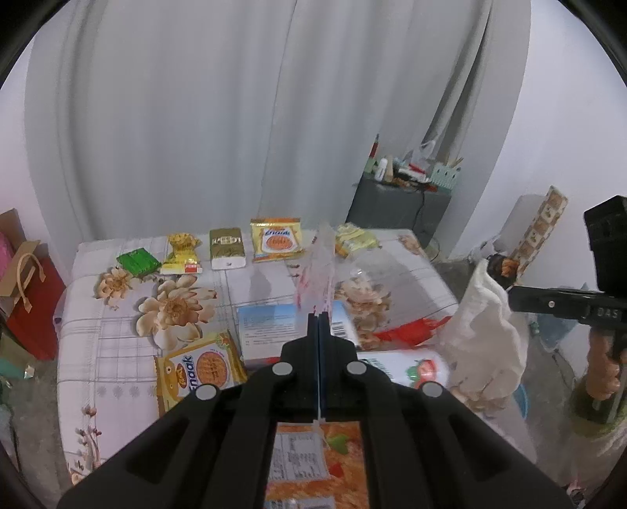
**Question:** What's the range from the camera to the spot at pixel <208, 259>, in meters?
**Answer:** Estimated at 0.365 meters.

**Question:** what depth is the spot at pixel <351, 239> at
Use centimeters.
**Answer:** It's about 43.9 centimeters away.

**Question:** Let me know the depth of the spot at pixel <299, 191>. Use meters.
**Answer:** Approximately 0.994 meters.

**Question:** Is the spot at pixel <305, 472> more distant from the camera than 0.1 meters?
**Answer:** yes

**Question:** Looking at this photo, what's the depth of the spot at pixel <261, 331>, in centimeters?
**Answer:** The spot at pixel <261, 331> sits about 25.8 centimeters away.

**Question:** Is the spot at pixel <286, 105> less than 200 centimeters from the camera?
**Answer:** yes

